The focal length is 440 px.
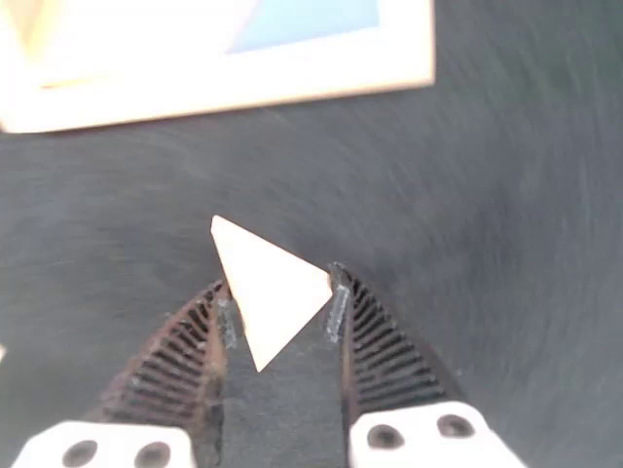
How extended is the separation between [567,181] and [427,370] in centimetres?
10.0

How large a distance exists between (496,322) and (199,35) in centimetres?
15.2

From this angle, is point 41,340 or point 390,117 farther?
point 41,340

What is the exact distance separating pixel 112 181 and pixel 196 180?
27 millimetres

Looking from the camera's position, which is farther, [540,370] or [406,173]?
[540,370]

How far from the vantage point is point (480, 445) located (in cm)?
7.3

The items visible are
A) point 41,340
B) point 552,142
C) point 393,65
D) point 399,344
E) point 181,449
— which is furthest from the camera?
point 41,340

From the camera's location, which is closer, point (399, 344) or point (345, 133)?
point (399, 344)

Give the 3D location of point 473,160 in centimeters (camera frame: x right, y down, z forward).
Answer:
(5.5, -2.2, 14.7)

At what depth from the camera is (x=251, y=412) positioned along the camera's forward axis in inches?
7.73

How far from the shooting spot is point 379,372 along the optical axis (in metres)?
0.091

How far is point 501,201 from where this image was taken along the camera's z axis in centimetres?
15.4

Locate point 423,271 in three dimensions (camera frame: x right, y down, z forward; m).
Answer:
(0.044, 0.017, 0.166)

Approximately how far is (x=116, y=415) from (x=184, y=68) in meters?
0.091

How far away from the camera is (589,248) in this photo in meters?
0.166

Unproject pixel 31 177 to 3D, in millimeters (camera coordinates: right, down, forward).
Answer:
(-87, -16, 141)

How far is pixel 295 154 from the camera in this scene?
0.142m

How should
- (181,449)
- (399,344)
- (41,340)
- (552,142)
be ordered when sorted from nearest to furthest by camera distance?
(181,449) < (399,344) < (552,142) < (41,340)

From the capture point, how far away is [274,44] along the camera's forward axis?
0.122 m

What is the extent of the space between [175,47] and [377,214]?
82 millimetres

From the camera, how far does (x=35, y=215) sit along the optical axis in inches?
5.80

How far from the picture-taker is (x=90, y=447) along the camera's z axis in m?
0.074

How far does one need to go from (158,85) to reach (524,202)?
0.413ft
